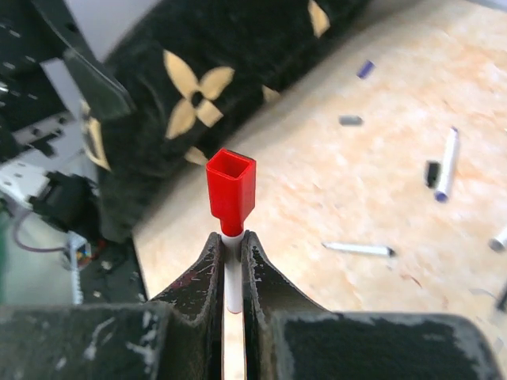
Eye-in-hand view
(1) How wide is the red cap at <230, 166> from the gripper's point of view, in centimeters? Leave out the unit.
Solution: 1.5
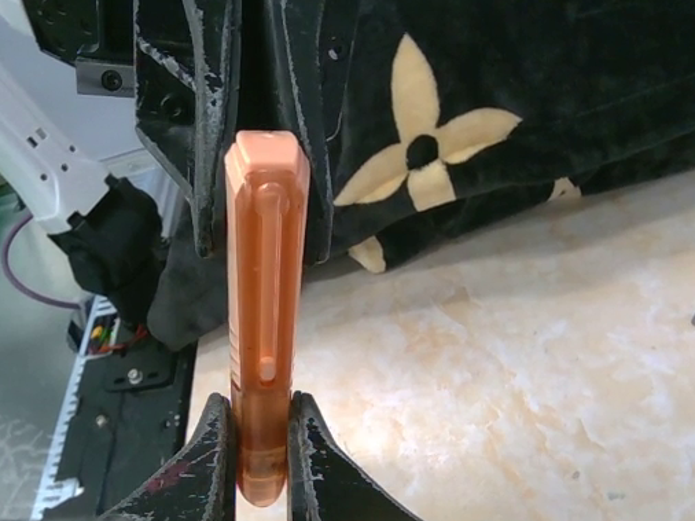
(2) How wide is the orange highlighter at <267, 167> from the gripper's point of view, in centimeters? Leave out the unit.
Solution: 1.2
